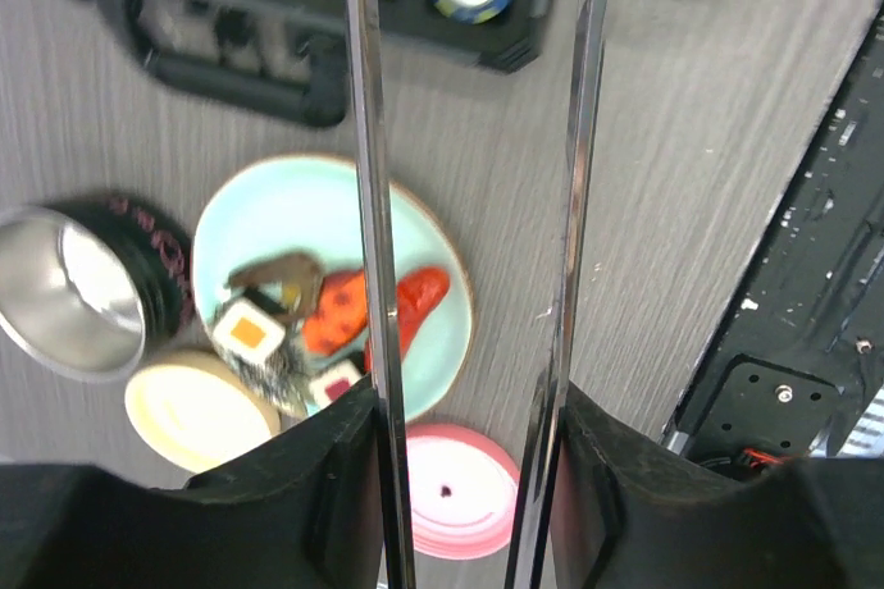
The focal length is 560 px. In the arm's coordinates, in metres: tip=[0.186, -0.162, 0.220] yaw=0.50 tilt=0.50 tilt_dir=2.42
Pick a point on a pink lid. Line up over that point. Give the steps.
Pink lid: pixel (463, 470)
Spot straight below the gripper: (535, 207)
Gap right in the image ≈ -0.047 m
Gap up in the image ≈ -0.207 m
Image right, in the arm's axes = (cos(yaw), sin(yaw)) = (cos(0.50), sin(0.50)) = (0.878, 0.479)
Image up, in the arm's axes = (-sin(yaw), cos(yaw)) = (-0.479, 0.878)
Move = gap right · image right + gap up · image up = -0.047 · (0.878, 0.479) + (-0.207) · (-0.479, 0.878) = (0.058, -0.204) m
Target = tip + move = (0.186, -0.162) + (0.058, -0.204) = (0.244, -0.366) m
Length of the move = √(0.058² + (-0.204)²) = 0.212 m
Lined up before moving (within 0.02 m)? 0.212 ≥ 0.02, so no
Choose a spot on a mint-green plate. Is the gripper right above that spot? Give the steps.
Mint-green plate: pixel (282, 210)
Spot straight below the gripper: (535, 207)
Gap right in the image ≈ -0.158 m
Gap up in the image ≈ -0.004 m
Image right, in the arm's axes = (cos(yaw), sin(yaw)) = (cos(0.50), sin(0.50)) = (0.878, 0.479)
Image up, in the arm's axes = (-sin(yaw), cos(yaw)) = (-0.479, 0.878)
Move = gap right · image right + gap up · image up = -0.158 · (0.878, 0.479) + (-0.004) · (-0.479, 0.878) = (-0.137, -0.079) m
Target = tip + move = (0.186, -0.162) + (-0.137, -0.079) = (0.049, -0.241) m
Length of the move = √((-0.137)² + (-0.079)²) = 0.158 m
Lined up (within 0.02 m)? 0.158 ≥ 0.02, so no
